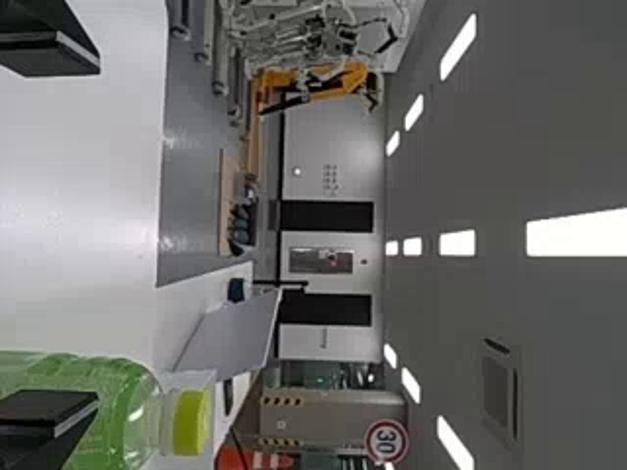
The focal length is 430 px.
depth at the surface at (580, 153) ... 2.75 meters
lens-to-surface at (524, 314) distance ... 3.41 meters
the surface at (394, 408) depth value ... 7.40 meters
